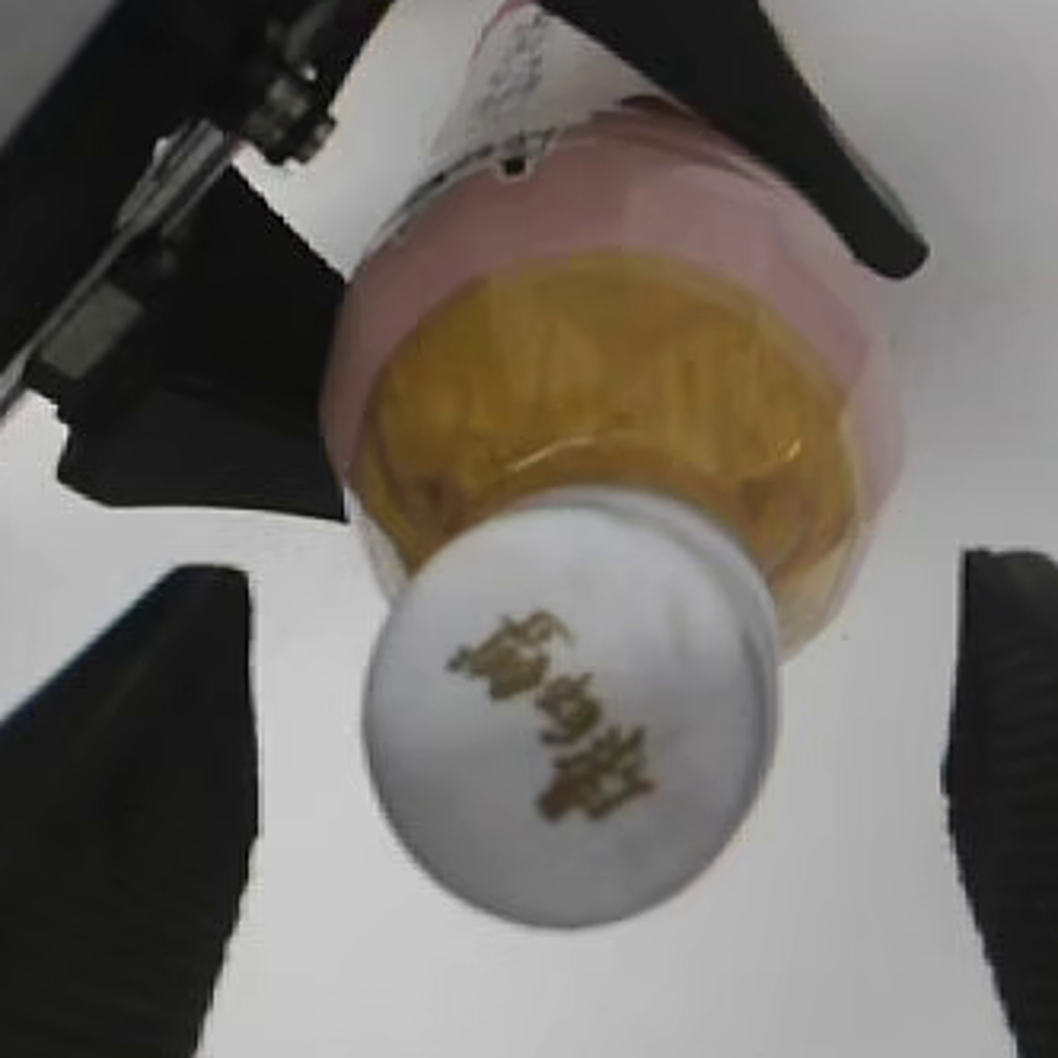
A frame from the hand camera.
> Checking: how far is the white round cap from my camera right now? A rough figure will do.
12 cm
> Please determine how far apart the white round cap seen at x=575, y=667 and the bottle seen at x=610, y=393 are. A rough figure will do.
4 cm
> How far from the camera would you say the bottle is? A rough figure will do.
15 cm
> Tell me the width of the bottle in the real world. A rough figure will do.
6 cm
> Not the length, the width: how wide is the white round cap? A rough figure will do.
3 cm
